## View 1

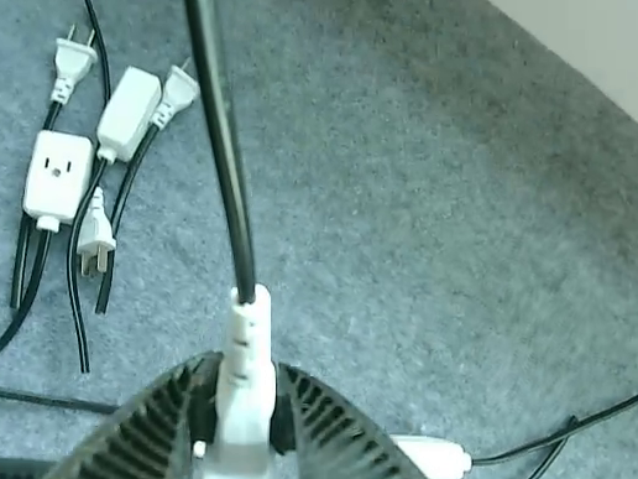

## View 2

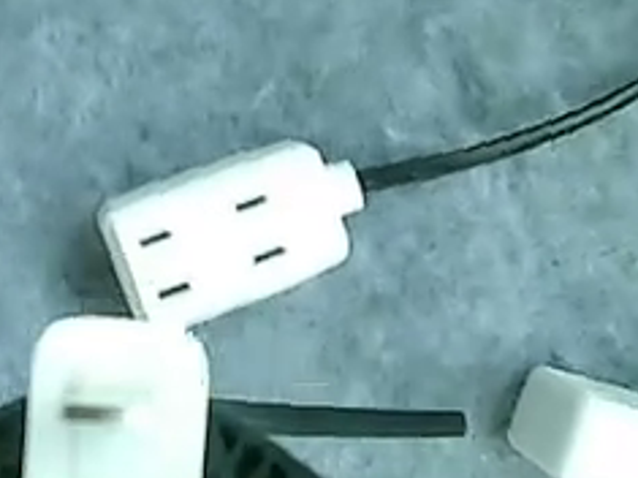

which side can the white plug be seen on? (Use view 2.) Left.
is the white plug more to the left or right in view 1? Left.
